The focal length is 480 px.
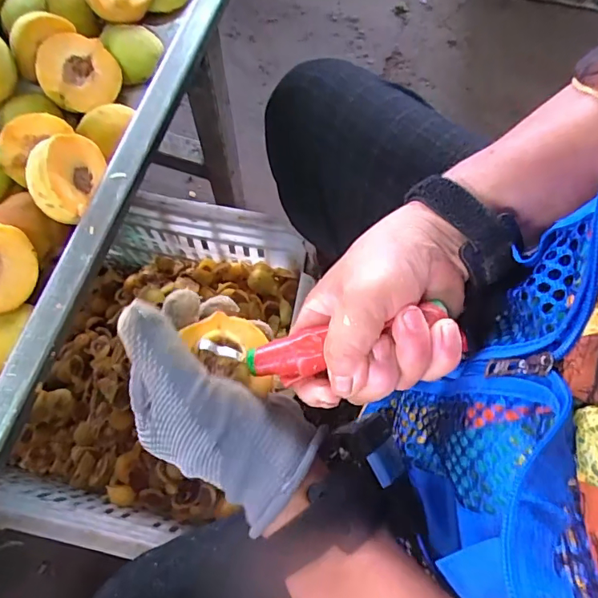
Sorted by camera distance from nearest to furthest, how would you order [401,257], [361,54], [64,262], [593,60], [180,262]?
1. [401,257]
2. [593,60]
3. [64,262]
4. [180,262]
5. [361,54]

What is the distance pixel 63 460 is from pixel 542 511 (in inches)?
25.22

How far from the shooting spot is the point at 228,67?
0.85 metres

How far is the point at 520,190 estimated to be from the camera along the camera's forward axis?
0.808ft

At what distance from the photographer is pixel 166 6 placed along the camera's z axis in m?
0.44

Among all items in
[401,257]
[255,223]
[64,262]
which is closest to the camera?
[401,257]

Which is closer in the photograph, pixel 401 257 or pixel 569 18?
pixel 401 257

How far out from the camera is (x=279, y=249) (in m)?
0.56

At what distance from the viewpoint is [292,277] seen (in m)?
0.60

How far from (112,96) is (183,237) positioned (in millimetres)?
199

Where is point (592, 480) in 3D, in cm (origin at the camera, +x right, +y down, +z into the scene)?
(8.8, 5.4, 14.3)

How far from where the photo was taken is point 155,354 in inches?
9.25

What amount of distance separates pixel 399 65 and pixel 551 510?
904 mm

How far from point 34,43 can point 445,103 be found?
28.06 inches

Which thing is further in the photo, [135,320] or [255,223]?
[255,223]

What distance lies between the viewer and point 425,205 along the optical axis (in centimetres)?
25.1

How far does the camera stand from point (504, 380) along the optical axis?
211 mm

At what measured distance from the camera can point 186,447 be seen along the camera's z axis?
238 mm

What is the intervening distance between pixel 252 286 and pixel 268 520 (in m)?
0.37

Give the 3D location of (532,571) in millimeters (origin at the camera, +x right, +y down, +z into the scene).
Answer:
(55, 64, 113)

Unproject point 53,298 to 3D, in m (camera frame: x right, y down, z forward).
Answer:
(-0.156, 0.000, 0.304)

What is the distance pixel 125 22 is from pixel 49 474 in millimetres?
557

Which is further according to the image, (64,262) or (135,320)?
(64,262)
